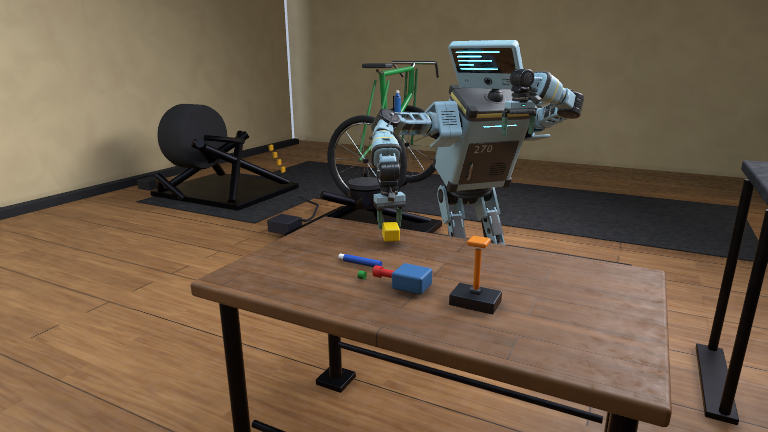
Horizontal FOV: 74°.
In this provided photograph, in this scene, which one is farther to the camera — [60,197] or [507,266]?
[60,197]

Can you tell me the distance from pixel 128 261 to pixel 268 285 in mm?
2721

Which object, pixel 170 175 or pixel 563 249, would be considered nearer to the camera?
pixel 563 249

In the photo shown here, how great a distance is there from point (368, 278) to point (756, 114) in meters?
6.442

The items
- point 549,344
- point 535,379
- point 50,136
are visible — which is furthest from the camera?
point 50,136

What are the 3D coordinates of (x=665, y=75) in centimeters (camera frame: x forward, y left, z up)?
(634.6, -352.5, 175.9)

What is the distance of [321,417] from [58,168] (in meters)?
4.668

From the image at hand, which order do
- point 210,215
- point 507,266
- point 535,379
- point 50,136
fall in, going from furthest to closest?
1. point 50,136
2. point 210,215
3. point 507,266
4. point 535,379

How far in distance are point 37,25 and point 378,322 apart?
5383 millimetres

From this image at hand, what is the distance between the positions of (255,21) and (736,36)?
6.340 metres

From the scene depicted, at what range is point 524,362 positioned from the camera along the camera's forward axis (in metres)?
1.183

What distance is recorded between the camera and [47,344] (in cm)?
272.0

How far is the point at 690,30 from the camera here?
20.024 feet

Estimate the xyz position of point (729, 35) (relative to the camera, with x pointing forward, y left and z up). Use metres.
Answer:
(5.946, -4.054, 2.118)

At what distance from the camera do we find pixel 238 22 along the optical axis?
731.9 cm

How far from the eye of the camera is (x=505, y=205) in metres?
5.109

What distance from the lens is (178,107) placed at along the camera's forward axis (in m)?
5.382

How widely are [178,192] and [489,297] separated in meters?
4.450

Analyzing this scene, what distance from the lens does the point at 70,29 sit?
524.4 cm

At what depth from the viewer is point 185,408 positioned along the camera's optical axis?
2.223 meters

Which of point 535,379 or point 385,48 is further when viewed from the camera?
point 385,48

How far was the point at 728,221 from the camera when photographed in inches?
180.90

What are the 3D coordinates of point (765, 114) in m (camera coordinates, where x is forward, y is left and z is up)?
(5.995, -4.513, 1.201)
